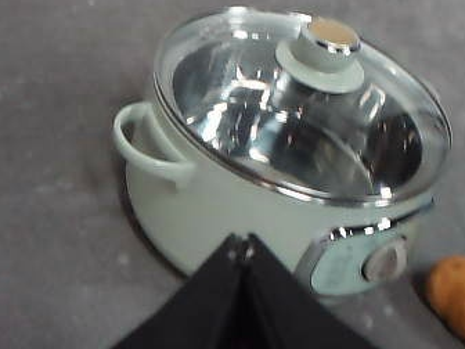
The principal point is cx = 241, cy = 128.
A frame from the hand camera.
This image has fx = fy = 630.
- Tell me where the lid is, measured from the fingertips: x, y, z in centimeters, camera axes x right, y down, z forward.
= (3.2, -5.5, 37.2)
